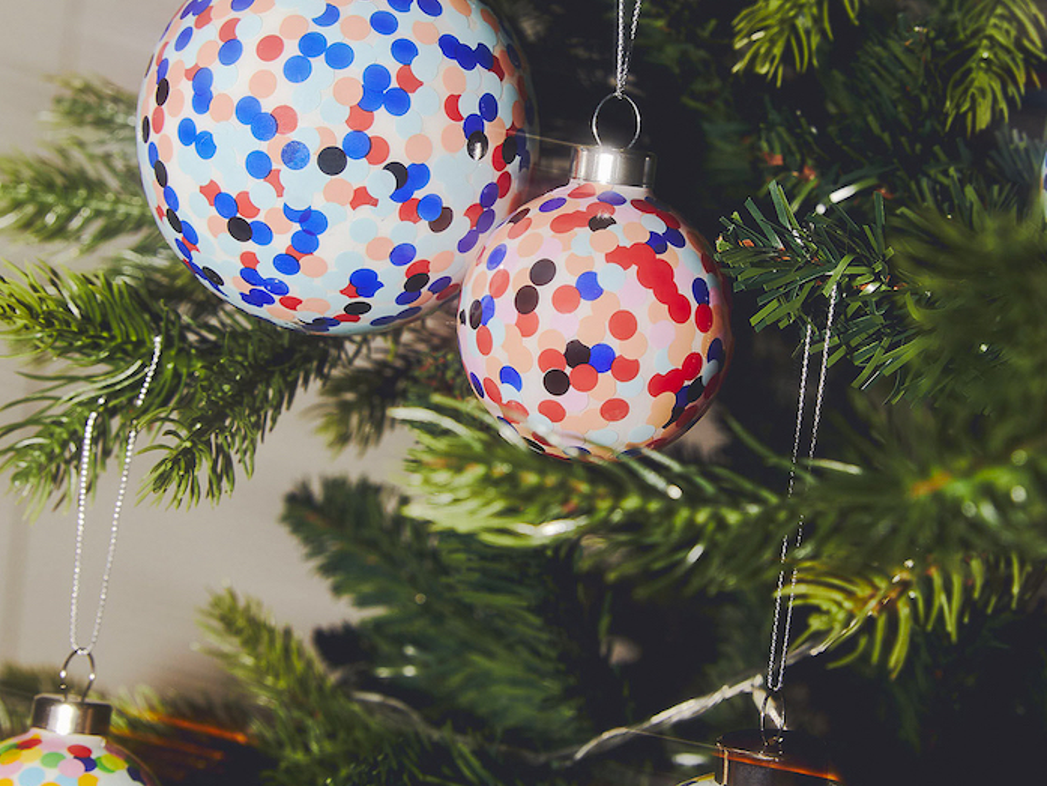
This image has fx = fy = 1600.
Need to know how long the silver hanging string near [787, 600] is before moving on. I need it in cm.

~9.3 cm

